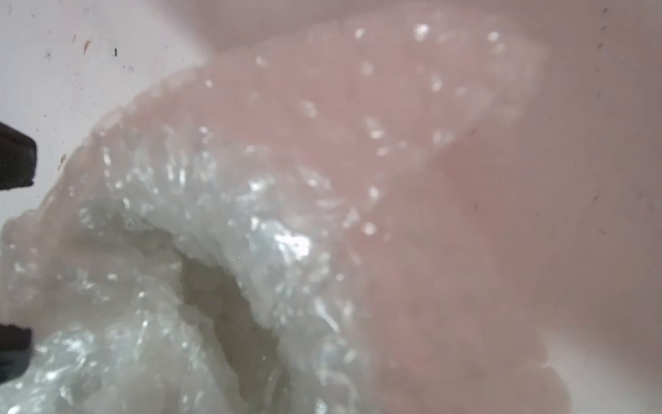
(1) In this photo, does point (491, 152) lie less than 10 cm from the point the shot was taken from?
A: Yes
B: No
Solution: B
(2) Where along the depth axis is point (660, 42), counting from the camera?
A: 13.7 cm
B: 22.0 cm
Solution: A
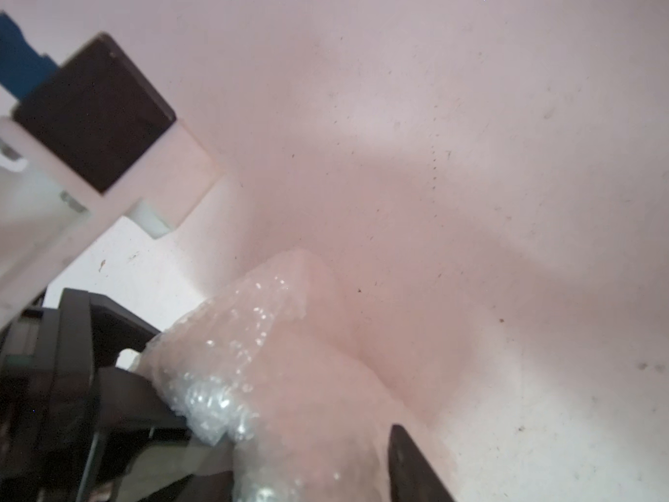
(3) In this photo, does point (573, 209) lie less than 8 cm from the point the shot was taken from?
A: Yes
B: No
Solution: B
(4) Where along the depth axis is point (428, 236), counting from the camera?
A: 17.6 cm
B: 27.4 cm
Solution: A
